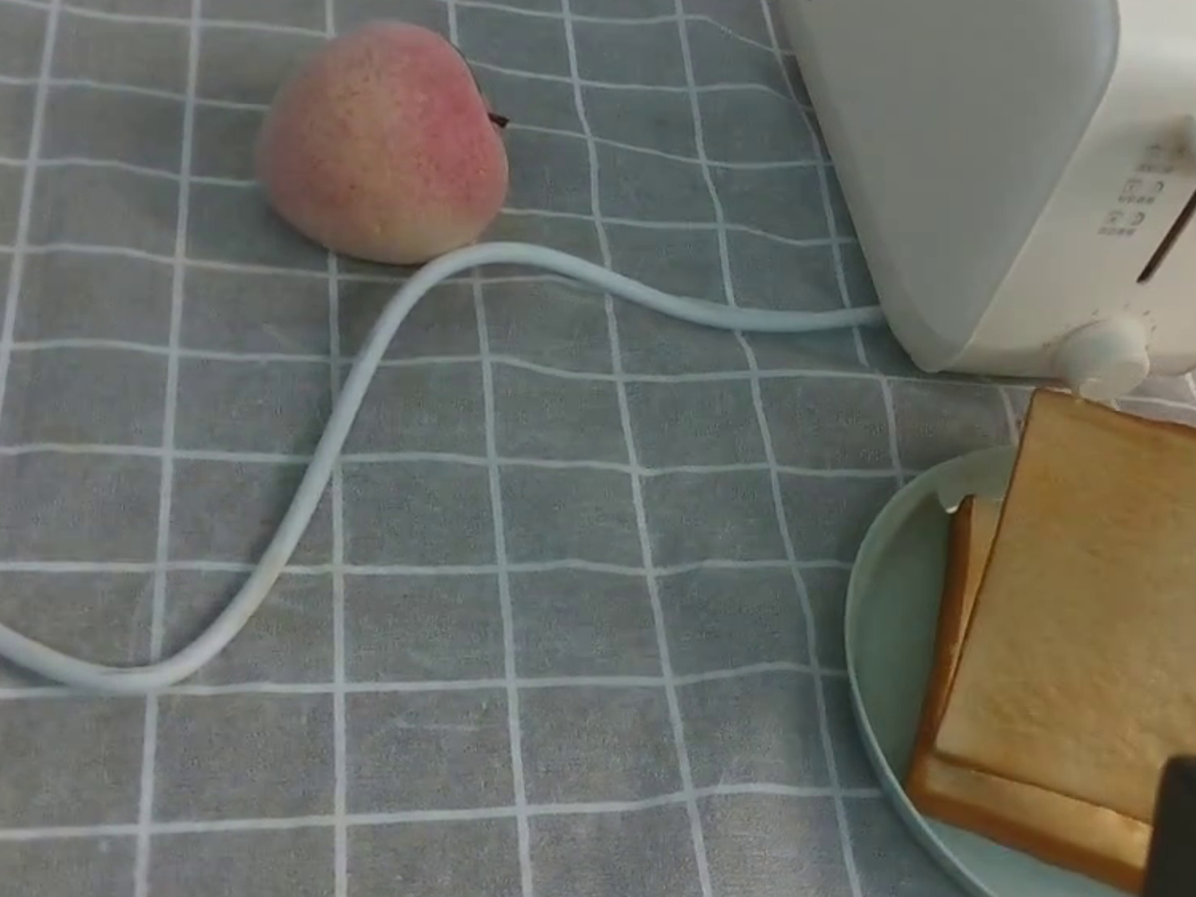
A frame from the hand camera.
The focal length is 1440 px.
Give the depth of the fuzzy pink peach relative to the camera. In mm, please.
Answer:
About 438 mm from the camera.
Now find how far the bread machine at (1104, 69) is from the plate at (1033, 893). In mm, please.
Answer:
About 231 mm.
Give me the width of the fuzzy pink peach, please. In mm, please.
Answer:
roughly 74 mm
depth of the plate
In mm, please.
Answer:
It's about 408 mm away.
